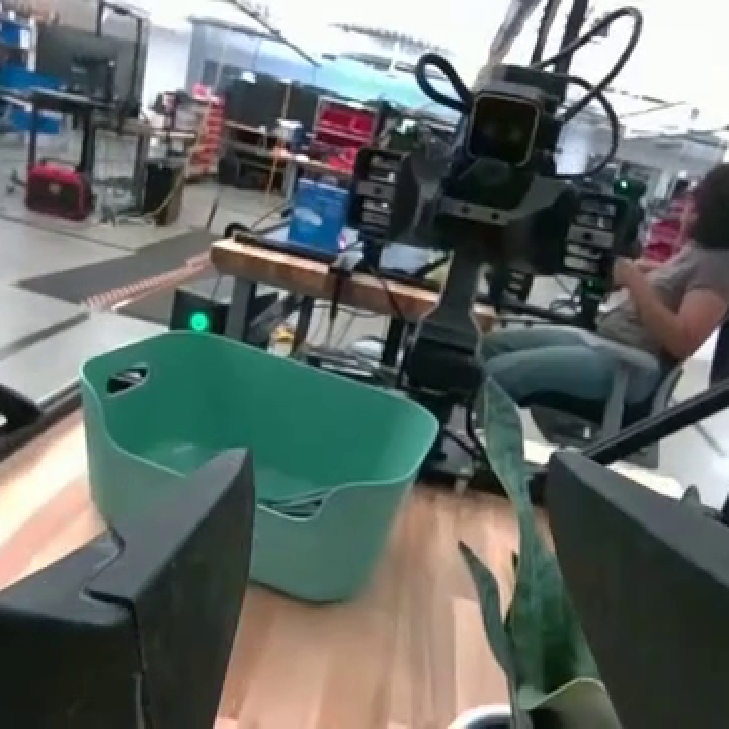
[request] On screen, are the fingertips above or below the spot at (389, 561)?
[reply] The fingertips appear above the spot at (389, 561) in the camera image.
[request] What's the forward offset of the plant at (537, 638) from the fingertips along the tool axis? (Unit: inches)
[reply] Estimated 5in.
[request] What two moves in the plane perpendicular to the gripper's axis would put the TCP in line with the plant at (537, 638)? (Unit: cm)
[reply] Go 7cm right and 15cm down.
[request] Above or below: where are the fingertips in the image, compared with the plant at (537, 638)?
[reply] In the image, the fingertips are above the plant at (537, 638).
